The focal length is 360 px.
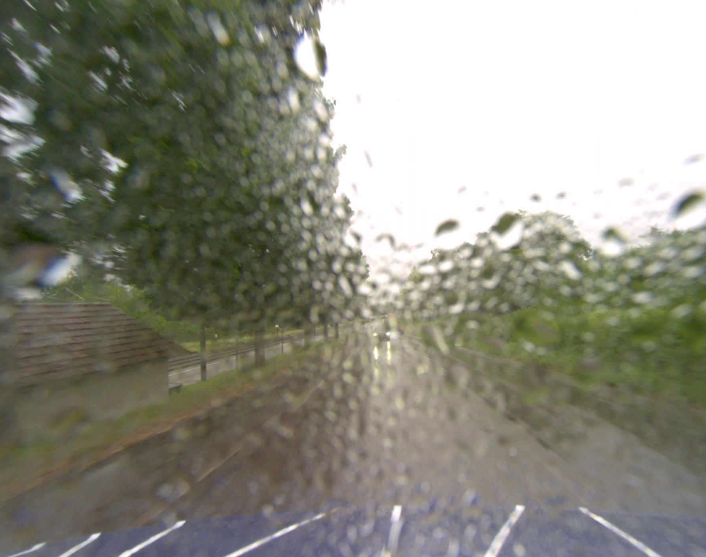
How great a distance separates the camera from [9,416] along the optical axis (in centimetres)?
537

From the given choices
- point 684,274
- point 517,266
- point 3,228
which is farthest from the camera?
point 517,266

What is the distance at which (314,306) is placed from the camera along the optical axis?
77.5 ft

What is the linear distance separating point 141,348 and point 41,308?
7462 centimetres

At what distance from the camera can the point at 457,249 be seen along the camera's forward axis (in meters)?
70.1

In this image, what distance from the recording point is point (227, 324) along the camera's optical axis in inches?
499

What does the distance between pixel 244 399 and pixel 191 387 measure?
16.4m

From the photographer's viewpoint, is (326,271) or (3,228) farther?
(326,271)

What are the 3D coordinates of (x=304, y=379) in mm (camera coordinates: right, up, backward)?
(-1336, -2966, -10513)

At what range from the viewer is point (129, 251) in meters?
8.04

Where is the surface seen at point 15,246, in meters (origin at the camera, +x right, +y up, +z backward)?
(-4.02, 0.33, -5.05)

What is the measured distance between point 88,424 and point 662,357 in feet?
47.4

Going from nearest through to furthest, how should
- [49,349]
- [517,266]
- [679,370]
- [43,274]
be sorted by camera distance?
[43,274] → [679,370] → [49,349] → [517,266]

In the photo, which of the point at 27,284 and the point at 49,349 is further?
the point at 49,349

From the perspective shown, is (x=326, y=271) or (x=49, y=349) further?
(x=326, y=271)

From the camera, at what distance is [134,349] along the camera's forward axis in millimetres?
12448

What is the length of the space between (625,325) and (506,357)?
6.30 m

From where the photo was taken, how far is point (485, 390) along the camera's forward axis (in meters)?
8.27

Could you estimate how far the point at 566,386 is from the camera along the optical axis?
9795 mm

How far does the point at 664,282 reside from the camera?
16.9 m

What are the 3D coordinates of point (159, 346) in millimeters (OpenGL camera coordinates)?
(-6675, -2480, -13512)

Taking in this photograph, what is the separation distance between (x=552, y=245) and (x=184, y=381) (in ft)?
110

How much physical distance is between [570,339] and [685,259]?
453 inches
